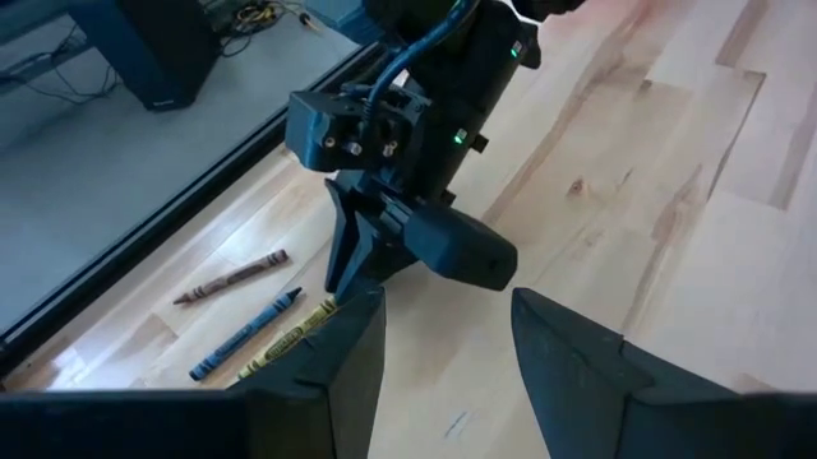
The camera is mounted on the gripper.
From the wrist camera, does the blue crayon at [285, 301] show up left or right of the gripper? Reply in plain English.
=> For alignment with the blue crayon, the direction of travel is left.
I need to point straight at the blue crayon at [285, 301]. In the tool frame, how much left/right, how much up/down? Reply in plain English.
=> To center the blue crayon at [285, 301] on the tool axis, the gripper moves 4.0 inches to the left and 3.6 inches down.
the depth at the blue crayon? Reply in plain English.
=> Seen from the camera, the blue crayon lies at a depth of 11.7 inches.
